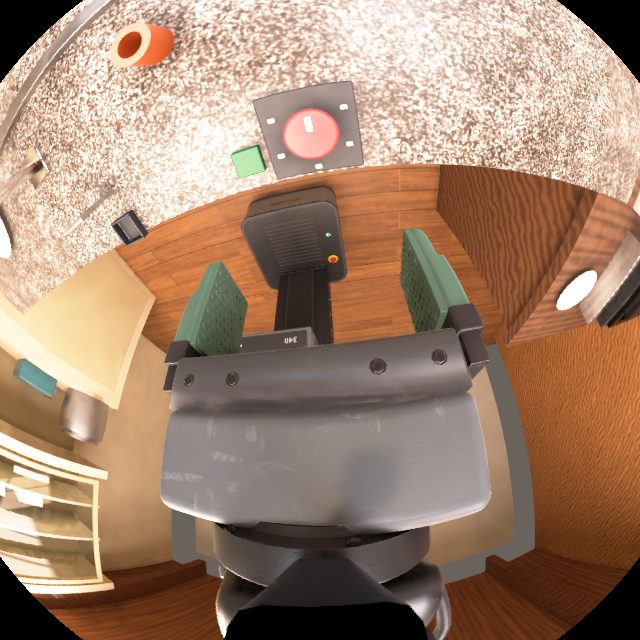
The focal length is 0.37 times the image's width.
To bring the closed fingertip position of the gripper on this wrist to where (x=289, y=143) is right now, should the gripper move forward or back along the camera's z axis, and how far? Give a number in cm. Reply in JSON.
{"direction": "forward", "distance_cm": 6.4}

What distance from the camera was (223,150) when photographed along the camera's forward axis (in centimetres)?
22.2

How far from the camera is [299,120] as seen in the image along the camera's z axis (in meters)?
0.173

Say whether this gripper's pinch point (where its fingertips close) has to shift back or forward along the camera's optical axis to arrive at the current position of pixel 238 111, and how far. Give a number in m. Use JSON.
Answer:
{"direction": "forward", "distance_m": 0.056}

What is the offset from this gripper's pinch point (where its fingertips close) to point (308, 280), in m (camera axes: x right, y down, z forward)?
(-0.055, -0.168, 1.052)

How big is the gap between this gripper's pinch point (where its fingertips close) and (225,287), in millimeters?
49

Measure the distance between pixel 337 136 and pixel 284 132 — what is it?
5.2cm

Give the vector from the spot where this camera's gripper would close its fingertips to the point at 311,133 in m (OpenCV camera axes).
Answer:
(-0.006, -0.154, 0.056)

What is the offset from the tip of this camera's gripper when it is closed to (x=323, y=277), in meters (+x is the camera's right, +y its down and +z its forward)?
(0.020, -0.184, 1.052)

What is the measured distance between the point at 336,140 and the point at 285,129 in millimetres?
52

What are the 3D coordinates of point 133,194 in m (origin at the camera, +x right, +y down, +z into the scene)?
(-0.273, -0.184, 0.242)

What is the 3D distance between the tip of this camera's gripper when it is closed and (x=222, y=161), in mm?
229

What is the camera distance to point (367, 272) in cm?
161.4

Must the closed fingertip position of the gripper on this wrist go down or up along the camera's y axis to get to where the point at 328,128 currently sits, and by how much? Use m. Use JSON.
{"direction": "up", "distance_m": 0.157}

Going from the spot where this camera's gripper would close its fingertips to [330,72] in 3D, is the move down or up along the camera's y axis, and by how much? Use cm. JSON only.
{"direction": "up", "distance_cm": 22.9}

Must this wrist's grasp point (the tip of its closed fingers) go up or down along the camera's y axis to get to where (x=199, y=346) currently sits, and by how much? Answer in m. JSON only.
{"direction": "down", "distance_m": 0.039}

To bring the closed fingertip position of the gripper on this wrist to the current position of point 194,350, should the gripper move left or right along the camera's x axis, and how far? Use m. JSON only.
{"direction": "left", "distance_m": 0.051}

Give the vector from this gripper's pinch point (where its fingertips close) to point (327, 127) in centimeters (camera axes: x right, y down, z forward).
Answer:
(1.0, -15.8, 5.1)

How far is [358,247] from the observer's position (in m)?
1.437

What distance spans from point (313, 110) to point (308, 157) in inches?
2.04
